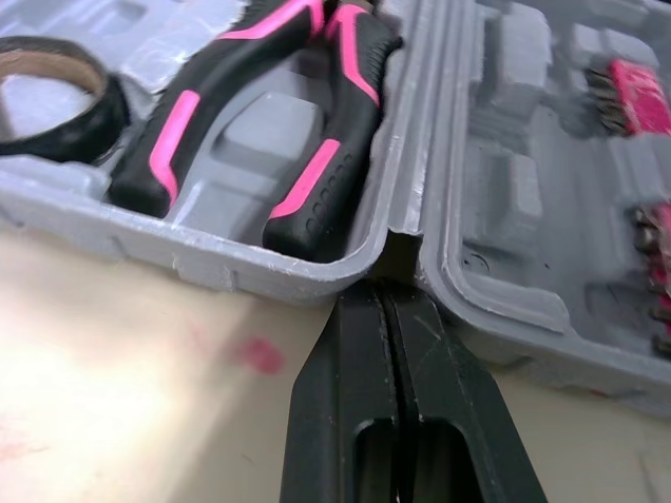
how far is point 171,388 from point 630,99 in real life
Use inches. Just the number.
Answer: 6.8
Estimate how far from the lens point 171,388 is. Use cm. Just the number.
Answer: 9.0
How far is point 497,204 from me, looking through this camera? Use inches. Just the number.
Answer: 4.6
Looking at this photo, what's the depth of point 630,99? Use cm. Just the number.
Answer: 14.6
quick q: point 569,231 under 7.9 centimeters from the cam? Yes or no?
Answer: No.
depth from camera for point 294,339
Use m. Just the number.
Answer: 0.097
